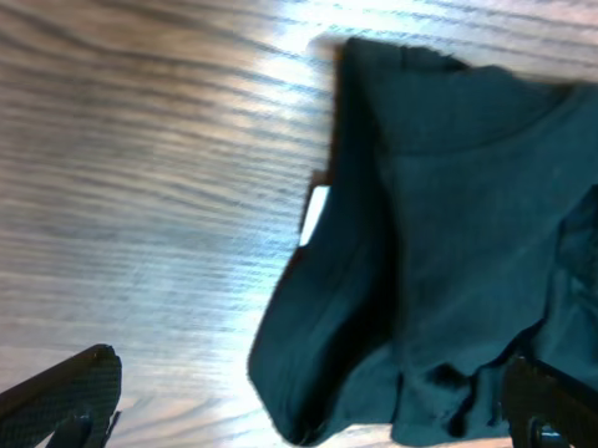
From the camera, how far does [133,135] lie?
13.5 cm

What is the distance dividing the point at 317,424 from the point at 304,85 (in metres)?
0.157

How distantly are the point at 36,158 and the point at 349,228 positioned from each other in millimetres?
111

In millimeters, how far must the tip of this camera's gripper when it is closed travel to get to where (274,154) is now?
76

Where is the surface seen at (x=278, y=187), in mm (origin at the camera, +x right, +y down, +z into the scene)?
(-7, -13, 149)

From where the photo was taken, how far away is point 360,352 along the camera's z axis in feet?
0.578

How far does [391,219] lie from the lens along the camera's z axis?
0.153 meters

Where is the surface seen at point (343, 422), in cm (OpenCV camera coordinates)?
(2.1, 9.5, 19.2)

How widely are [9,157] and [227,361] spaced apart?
11.6 cm

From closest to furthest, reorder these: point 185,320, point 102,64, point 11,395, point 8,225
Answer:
point 11,395
point 102,64
point 8,225
point 185,320

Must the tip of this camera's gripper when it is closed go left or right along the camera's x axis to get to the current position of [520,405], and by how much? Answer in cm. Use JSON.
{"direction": "right", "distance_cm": 4.6}

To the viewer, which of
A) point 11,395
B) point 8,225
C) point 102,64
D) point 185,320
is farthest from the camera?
point 185,320

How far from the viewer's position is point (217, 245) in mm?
157

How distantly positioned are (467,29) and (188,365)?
174 millimetres

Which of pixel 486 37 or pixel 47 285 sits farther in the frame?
pixel 47 285

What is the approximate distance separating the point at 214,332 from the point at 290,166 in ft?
0.269

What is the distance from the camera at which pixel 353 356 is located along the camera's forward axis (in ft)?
0.588

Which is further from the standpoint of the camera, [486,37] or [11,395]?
[486,37]

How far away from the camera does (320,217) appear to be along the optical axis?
0.156 meters

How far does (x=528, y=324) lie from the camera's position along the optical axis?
16.4 cm

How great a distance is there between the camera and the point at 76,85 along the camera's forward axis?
0.126 metres

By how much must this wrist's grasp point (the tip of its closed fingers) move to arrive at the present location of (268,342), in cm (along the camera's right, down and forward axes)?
(-1.6, 1.9, 8.6)

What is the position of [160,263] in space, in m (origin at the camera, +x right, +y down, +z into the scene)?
(-0.053, 0.015, 0.158)

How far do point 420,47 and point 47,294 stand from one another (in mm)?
164

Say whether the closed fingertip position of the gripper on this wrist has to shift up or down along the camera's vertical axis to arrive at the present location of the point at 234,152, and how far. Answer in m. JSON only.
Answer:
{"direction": "up", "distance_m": 0.059}

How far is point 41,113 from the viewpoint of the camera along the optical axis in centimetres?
12.9
